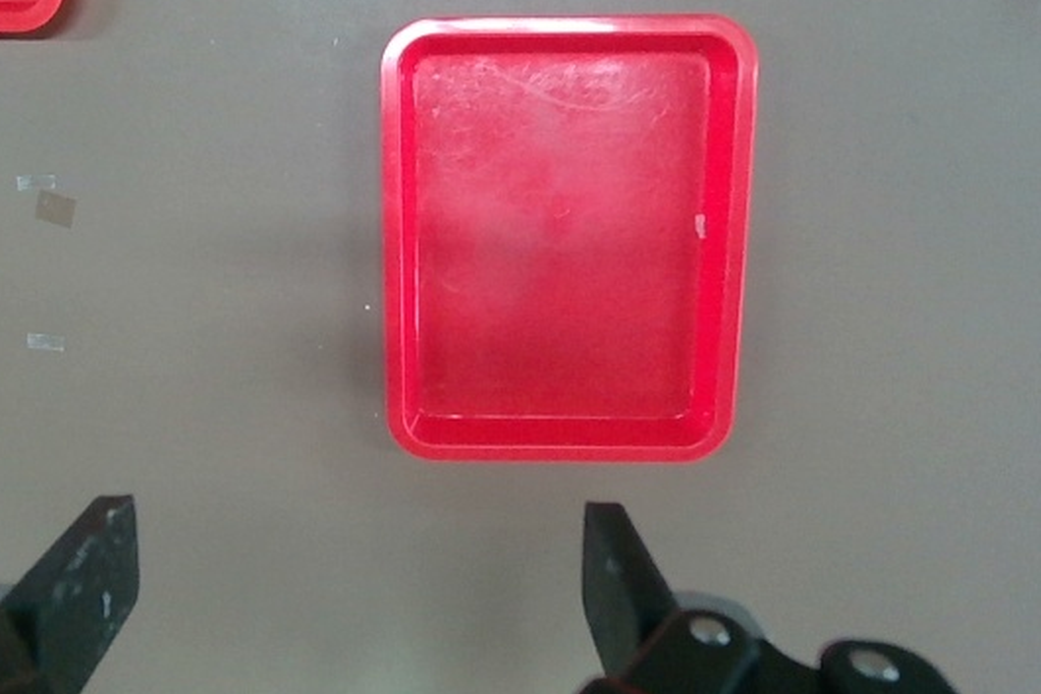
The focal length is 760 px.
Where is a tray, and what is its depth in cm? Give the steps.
Pixel: (566, 158)
Edges: (568, 18), (568, 459)
Span in pixels = 459 − 18 = 441 px
Real span ≈ 32.7 cm
Distance from the camera = focal length × real span / span in pixels = 760 × 32.7 / 441 = 56.4 cm
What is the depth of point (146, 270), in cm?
60.4
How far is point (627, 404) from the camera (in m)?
0.60
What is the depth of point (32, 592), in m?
0.12
